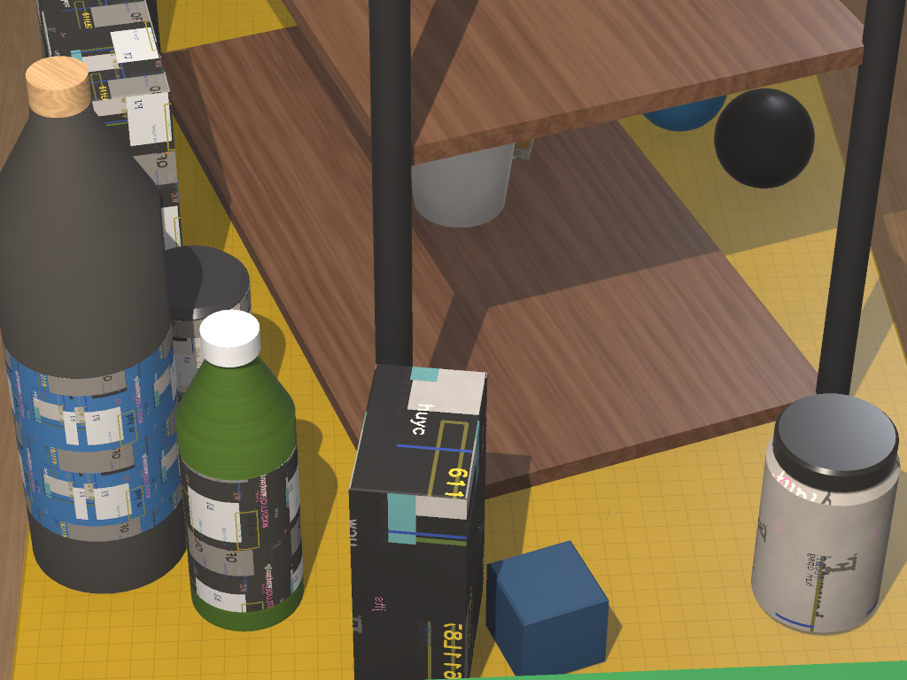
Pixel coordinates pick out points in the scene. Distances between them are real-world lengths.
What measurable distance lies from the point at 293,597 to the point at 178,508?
8.1cm

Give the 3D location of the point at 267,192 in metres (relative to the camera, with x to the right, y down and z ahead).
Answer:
(-0.123, -0.097, 1.603)

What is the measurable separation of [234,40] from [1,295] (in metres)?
0.560

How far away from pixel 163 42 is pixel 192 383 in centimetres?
58.3

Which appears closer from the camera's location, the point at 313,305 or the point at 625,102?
the point at 625,102

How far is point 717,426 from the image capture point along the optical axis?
143.0cm

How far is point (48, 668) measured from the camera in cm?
129.0

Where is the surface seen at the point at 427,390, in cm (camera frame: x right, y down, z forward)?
(-1.3, 2.5, 122.9)

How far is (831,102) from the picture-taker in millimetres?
2936

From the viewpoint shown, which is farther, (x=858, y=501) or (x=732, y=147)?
(x=732, y=147)

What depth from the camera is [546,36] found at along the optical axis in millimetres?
1297

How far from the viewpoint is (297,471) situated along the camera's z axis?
1.274 metres

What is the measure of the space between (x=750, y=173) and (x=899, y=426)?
23.3cm

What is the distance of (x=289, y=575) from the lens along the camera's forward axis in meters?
1.302

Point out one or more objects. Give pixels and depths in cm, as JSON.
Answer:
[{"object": "jar", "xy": [825, 513], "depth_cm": 125.0}]

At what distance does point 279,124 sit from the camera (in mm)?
1664

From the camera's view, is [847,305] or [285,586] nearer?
[285,586]

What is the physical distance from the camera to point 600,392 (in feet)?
4.753
